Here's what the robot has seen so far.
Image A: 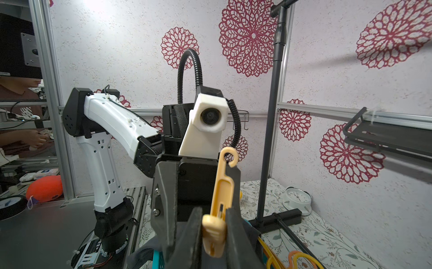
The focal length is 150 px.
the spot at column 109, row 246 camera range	430 mm
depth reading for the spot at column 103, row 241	429 mm
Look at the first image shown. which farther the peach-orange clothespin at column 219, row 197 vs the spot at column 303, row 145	the spot at column 303, row 145
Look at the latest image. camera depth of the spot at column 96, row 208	402 mm
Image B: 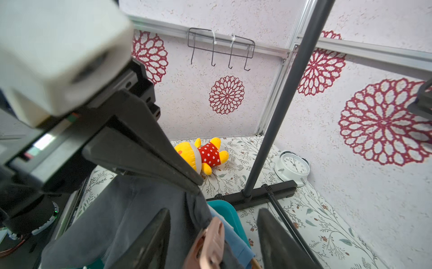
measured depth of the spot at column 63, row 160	81 mm
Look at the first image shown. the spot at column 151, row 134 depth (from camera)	300 mm
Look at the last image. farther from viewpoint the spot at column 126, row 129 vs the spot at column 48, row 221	the spot at column 48, row 221
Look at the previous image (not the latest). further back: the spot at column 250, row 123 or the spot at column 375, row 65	the spot at column 250, row 123
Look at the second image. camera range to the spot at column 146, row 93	133 mm
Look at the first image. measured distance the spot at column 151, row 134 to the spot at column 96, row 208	286 mm
